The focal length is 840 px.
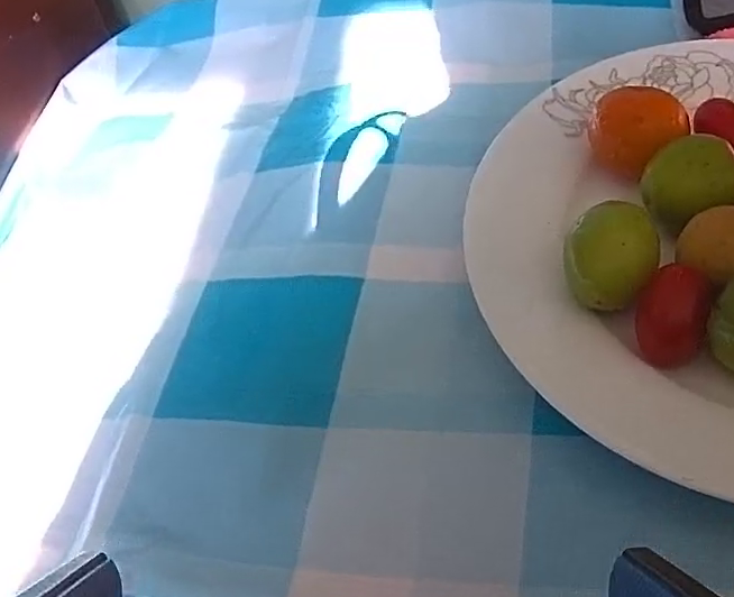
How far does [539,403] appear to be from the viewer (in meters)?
0.224

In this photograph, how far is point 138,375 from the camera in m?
0.263

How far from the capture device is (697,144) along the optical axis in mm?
235

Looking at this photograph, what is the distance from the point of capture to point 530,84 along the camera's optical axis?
0.330 m

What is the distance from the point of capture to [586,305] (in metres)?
0.227

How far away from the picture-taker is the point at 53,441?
0.832ft

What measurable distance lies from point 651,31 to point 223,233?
20.4 centimetres

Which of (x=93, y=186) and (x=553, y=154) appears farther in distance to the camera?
(x=93, y=186)

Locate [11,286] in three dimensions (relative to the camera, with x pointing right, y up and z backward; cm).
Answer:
(-14.2, 0.6, -31.6)

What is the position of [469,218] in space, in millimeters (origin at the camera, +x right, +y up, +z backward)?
(32, 25, -258)

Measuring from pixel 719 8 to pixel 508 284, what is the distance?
0.195 metres

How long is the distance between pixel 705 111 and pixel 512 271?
0.302 feet

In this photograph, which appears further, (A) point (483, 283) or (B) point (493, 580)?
(A) point (483, 283)

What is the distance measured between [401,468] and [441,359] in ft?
0.122

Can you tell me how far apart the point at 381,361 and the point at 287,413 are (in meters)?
0.031

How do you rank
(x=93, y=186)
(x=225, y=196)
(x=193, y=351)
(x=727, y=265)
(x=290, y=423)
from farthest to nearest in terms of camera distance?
(x=93, y=186)
(x=225, y=196)
(x=193, y=351)
(x=290, y=423)
(x=727, y=265)

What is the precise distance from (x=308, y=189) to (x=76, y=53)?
193 millimetres

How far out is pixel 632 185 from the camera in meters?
0.264

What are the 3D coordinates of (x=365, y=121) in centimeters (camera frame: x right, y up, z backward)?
(-0.1, 7.1, -33.0)

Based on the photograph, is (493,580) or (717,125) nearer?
(493,580)

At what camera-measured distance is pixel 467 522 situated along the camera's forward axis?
205 mm

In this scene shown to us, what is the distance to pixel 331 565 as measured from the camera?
0.205m

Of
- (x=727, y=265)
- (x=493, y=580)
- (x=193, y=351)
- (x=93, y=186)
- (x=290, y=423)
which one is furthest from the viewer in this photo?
(x=93, y=186)
